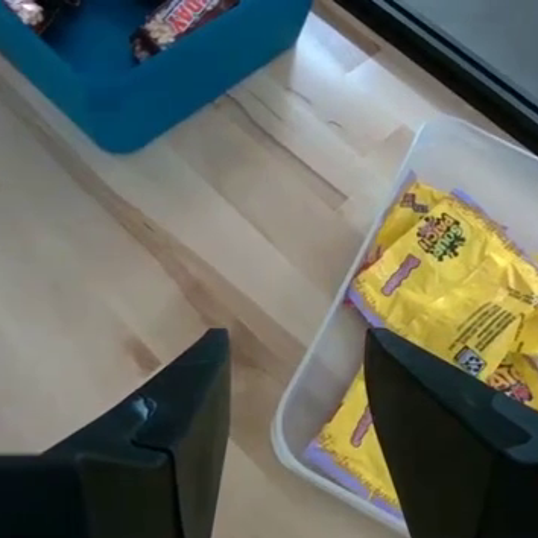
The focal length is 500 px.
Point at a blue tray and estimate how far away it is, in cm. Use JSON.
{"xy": [122, 98], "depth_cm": 24.4}
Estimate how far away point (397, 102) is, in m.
0.338
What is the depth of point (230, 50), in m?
0.286
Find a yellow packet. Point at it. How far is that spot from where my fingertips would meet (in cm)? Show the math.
Where the fingertips would meet: pixel (312, 355), depth ≈ 10.9 cm
Yellow packet: pixel (453, 286), depth ≈ 24.4 cm
Ahead = object depth - fingertip depth = 24.4 - 10.9 = 13.5 cm
Right of the fingertips ≈ 8.3 cm
Down from the fingertips ≈ -1.1 cm
Total distance = √(ahead² + right² + down²) = √(13.5² + 8.3² + (-1.1)²) = 15.9 cm
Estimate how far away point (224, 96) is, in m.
0.321
